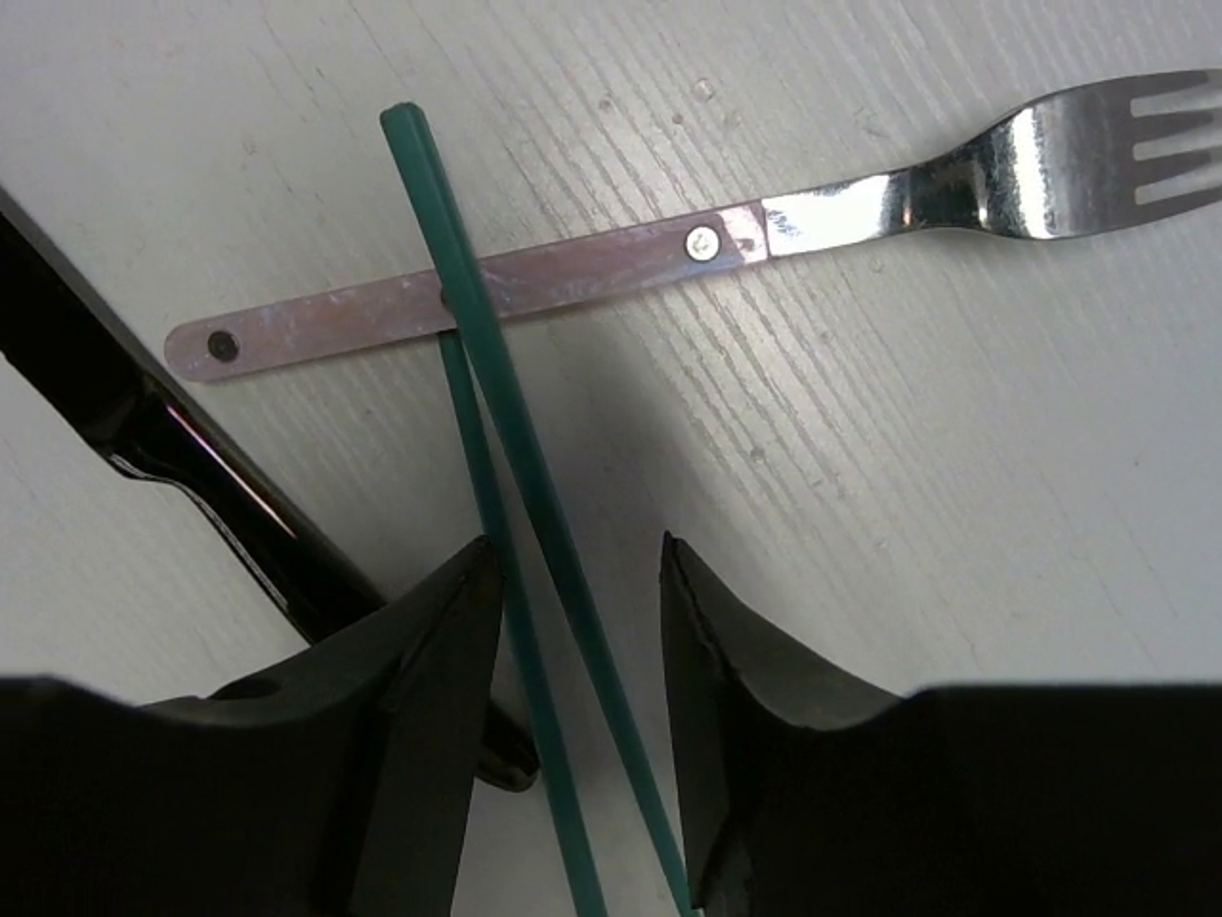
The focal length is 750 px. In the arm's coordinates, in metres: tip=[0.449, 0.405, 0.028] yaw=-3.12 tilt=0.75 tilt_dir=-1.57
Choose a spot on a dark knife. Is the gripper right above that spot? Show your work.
Dark knife: at (79, 358)
Spot straight below the gripper: (580, 546)
Gap right in the image ≈ -0.095 m
Gap up in the image ≈ 0.037 m
Image right, in the arm's axes = (cos(yaw), sin(yaw)) = (cos(-3.12), sin(-3.12)) = (-1.000, -0.022)
Image up, in the arm's axes = (-sin(yaw), cos(yaw)) = (0.022, -1.000)
Move = gap right * image right + gap up * image up = -0.095 * (-1.000, -0.022) + 0.037 * (0.022, -1.000) = (0.096, -0.035) m
Target = tip + move = (0.449, 0.405) + (0.096, -0.035) = (0.545, 0.370) m
Distance to move = sqrt(0.096^2 + (-0.035)^2) = 0.102 m
Lined up (within 0.02 m)? 0.102 >= 0.02, so no
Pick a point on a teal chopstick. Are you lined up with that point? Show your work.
Teal chopstick: at (405, 125)
Spot straight below the gripper: (580, 546)
Gap right in the image ≈ -0.033 m
Gap up in the image ≈ 0.081 m
Image right, in the arm's axes = (cos(yaw), sin(yaw)) = (cos(-3.12), sin(-3.12)) = (-1.000, -0.022)
Image up, in the arm's axes = (-sin(yaw), cos(yaw)) = (0.022, -1.000)
Move = gap right * image right + gap up * image up = -0.033 * (-1.000, -0.022) + 0.081 * (0.022, -1.000) = (0.035, -0.080) m
Target = tip + move = (0.449, 0.405) + (0.035, -0.080) = (0.484, 0.325) m
Distance to move = sqrt(0.035^2 + (-0.080)^2) = 0.087 m
Lined up (within 0.02 m)? 0.087 >= 0.02, so no
